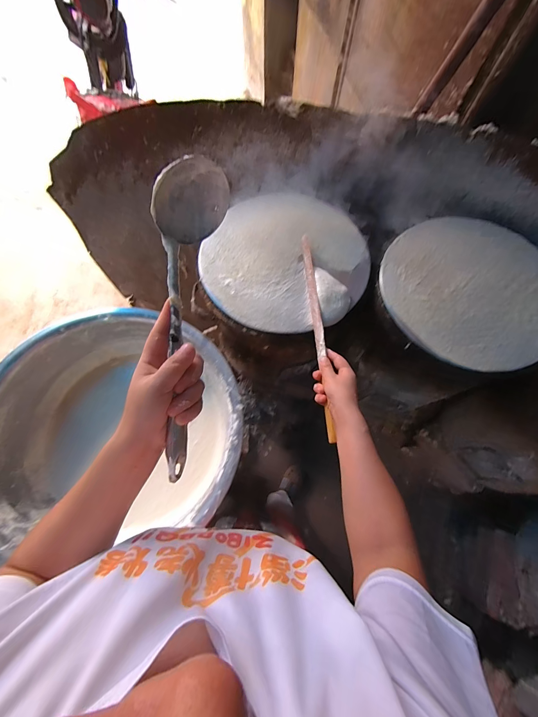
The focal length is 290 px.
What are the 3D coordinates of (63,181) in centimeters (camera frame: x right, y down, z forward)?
(-45.1, -38.8, 63.8)

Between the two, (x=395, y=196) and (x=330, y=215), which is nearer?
(x=395, y=196)

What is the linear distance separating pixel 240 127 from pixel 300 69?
139.5 centimetres

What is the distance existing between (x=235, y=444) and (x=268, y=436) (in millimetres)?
775

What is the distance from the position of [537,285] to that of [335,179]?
0.487 meters

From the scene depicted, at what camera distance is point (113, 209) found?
31.47 inches

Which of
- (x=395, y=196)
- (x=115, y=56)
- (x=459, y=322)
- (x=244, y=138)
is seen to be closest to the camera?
(x=395, y=196)

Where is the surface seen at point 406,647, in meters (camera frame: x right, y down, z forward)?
(0.101, 0.211, 0.213)

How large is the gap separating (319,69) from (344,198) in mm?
1266

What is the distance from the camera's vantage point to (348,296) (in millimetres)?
604

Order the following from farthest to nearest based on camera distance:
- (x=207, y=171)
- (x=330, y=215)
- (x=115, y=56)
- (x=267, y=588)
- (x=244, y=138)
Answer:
(x=115, y=56) > (x=244, y=138) > (x=330, y=215) > (x=207, y=171) > (x=267, y=588)

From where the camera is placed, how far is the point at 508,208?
0.736m

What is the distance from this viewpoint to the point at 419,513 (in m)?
1.309

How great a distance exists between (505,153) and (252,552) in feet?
2.982

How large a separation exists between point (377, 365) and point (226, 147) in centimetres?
69.7

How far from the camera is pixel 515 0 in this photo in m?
0.574

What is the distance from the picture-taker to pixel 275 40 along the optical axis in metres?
1.656

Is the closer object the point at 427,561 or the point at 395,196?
the point at 395,196

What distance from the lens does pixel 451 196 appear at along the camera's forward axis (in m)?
0.764

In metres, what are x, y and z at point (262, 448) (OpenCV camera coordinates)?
(-0.032, 0.419, 1.360)

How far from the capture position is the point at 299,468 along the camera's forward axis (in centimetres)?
130.1

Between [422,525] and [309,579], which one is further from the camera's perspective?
[422,525]

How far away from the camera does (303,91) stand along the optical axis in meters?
1.612
